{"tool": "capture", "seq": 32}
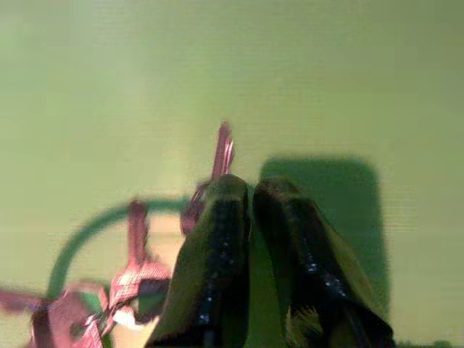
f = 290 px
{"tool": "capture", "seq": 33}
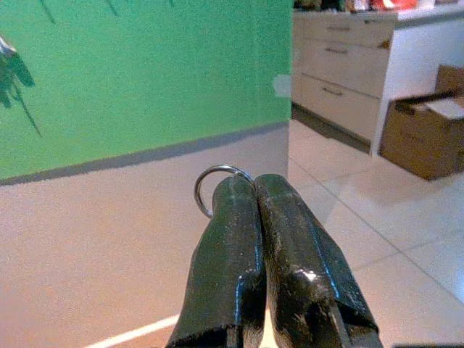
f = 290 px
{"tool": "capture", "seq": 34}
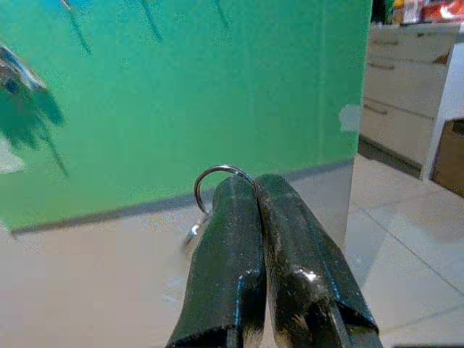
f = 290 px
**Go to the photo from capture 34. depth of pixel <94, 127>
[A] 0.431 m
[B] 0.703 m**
[A]

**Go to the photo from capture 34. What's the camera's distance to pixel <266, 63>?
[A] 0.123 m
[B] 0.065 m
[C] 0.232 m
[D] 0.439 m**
[D]

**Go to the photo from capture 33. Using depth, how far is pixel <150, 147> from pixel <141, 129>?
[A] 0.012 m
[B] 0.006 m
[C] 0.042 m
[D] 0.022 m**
[C]

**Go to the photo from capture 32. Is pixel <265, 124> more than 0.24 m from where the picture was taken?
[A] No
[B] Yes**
[A]

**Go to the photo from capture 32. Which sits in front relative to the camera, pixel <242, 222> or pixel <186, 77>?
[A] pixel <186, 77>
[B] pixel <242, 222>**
[B]

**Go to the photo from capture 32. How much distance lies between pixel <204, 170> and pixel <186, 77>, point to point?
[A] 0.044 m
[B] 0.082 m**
[A]

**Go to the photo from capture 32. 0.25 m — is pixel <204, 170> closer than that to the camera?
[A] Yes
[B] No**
[A]

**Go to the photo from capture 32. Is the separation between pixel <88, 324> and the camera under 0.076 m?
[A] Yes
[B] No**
[B]

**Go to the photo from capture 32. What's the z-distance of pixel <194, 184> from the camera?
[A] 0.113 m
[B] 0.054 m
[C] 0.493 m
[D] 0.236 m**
[A]

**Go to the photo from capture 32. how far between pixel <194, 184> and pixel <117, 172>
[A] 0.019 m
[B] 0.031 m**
[B]

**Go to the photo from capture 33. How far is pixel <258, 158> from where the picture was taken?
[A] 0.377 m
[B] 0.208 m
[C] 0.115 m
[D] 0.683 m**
[D]

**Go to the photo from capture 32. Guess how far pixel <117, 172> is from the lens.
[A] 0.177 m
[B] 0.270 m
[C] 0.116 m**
[C]

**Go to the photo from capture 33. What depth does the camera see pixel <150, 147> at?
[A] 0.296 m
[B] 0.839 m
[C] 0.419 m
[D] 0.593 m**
[D]

